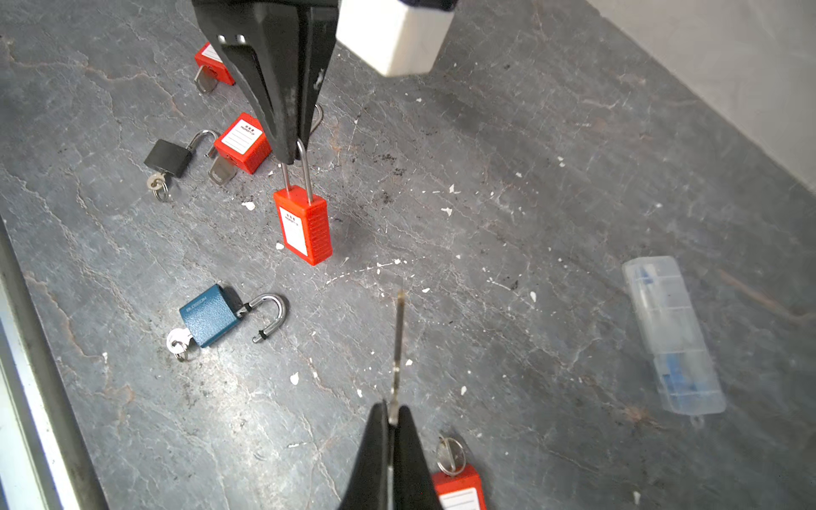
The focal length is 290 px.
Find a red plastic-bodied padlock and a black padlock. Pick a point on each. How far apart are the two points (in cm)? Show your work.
Red plastic-bodied padlock: at (304, 225), depth ≈ 19.8 cm
Black padlock: at (168, 159), depth ≈ 28.3 cm
Gap in the image plane ≈ 17.4 cm
Depth gap = 28.3 - 19.8 = 8.5 cm
Total distance = sqrt(gap in the image plane^2 + depth gap^2) = sqrt(17.4^2 + 8.5^2) = 19.4 cm
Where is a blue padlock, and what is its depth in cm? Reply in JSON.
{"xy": [211, 316], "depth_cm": 23.8}
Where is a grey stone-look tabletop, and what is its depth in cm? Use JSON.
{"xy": [486, 154], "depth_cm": 31.4}
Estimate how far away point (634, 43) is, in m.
0.38
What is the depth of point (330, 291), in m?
0.26
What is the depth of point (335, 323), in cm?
25.5
